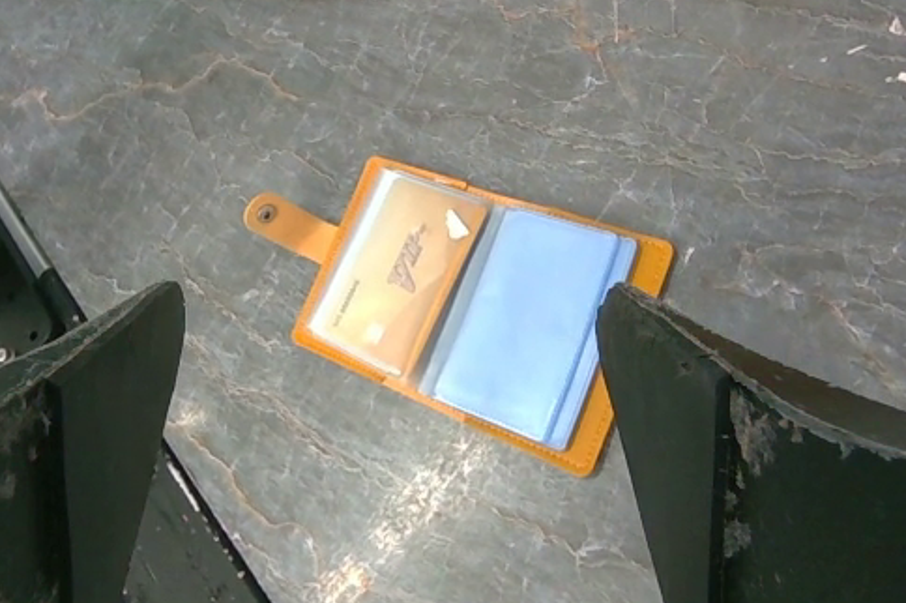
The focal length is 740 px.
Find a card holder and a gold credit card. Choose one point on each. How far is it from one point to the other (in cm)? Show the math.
Card holder: at (328, 244), depth: about 38.4 cm
Gold credit card: at (414, 231), depth: about 35.7 cm
Gap in the image plane: about 4.5 cm
Depth gap = 38.4 - 35.7 = 2.7 cm
Total distance = sqrt(gap in the image plane^2 + depth gap^2) = sqrt(4.5^2 + 2.7^2) = 5.2 cm
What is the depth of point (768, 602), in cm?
8.3
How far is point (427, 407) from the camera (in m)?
0.33
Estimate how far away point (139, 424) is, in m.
0.12
